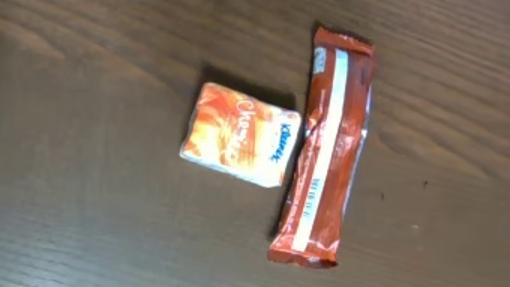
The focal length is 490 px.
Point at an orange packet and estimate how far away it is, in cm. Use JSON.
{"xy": [305, 245], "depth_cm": 34.9}
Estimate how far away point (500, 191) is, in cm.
39.6
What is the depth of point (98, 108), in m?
0.348
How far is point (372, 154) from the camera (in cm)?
37.9
